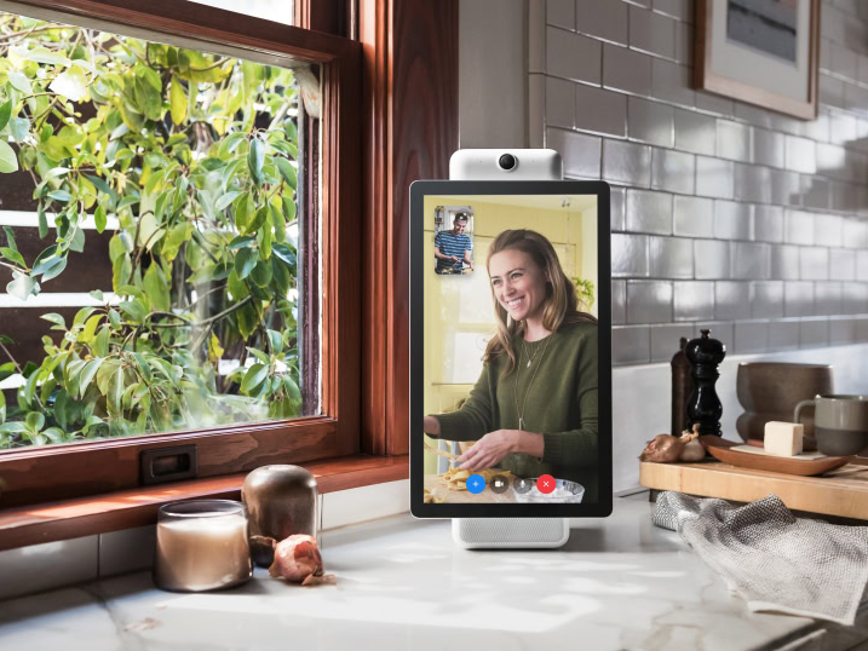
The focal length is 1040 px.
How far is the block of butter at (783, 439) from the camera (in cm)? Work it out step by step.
Endpoints: (763, 438), (803, 438)
Actual size ≈ 6.1 cm
Apparent size = 803 − 763 = 40 px
Distance from the camera = focal length × actual size / apparent size = 1040 × 6.1 / 40 = 158.6 cm
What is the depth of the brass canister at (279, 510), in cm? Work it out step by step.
Endpoints: (267, 465), (266, 568)
Actual size ≈ 12.8 cm
Apparent size = √((267 − 266)² + (568 − 465)²) = 103 px
Distance from the camera = focal length × actual size / apparent size = 1040 × 12.8 / 103 = 129.2 cm
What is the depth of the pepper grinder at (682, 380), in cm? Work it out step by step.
Endpoints: (680, 338), (681, 433)
Actual size ≈ 16.8 cm
Apparent size = √((681 − 680)² + (433 − 338)²) = 95 px
Distance from the camera = focal length × actual size / apparent size = 1040 × 16.8 / 95 = 183.9 cm
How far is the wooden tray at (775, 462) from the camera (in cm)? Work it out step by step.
Endpoints: (700, 439), (852, 461)
Actual size ≈ 22.9 cm
Apparent size = √((852 − 700)² + (461 − 439)²) = 154 px
Distance from the camera = focal length × actual size / apparent size = 1040 × 22.9 / 154 = 154.6 cm
